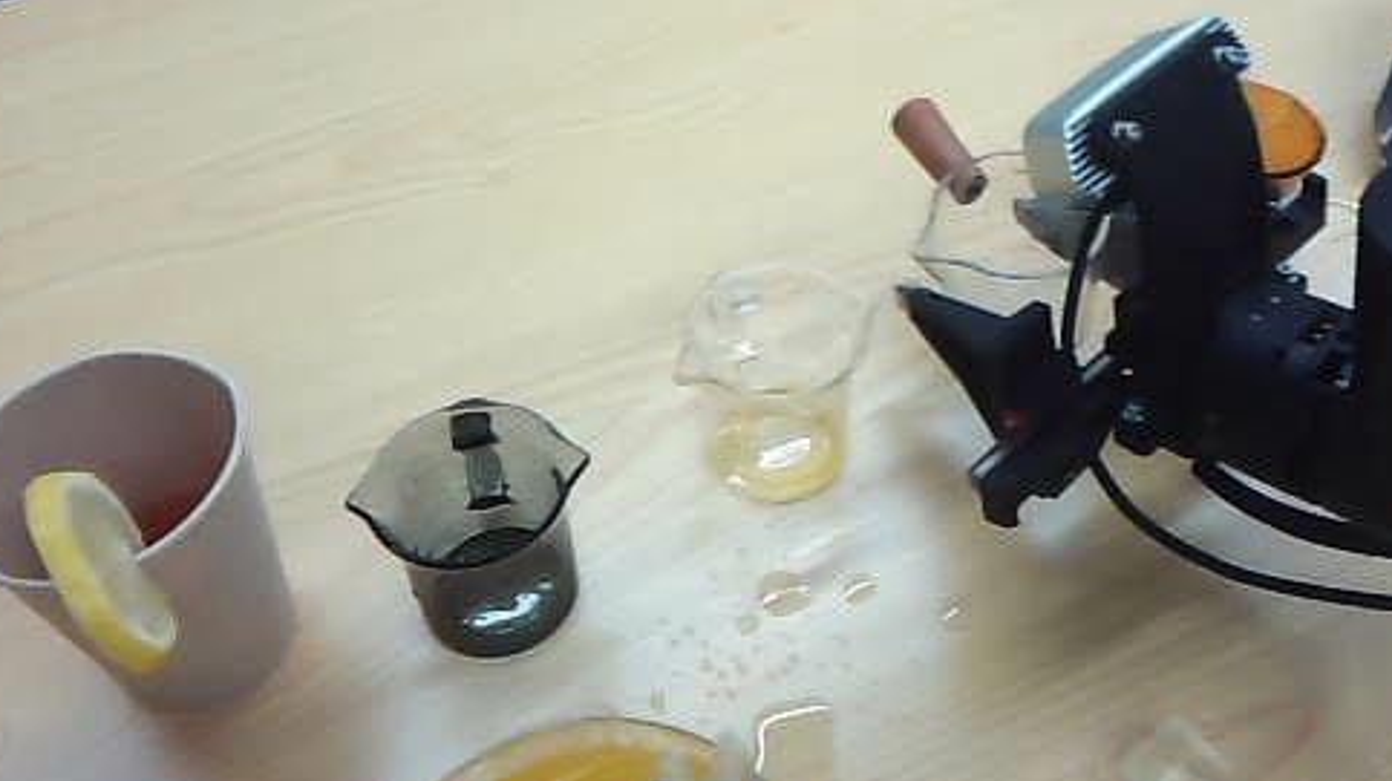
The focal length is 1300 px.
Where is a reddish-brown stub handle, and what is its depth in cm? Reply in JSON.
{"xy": [917, 122], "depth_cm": 49.6}
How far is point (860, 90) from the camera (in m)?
0.61
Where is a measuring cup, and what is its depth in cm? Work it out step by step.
Position in the image: (770, 347)
Opposite edges: (679, 365), (846, 396)
Apparent size = √((846 - 679)² + (396 - 365)²) = 170 px
True size ≈ 6.4 cm
Distance = focal length · true size / apparent size = 1300 · 6.4 / 170 = 48.9 cm
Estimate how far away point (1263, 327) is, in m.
0.37
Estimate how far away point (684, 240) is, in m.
0.54
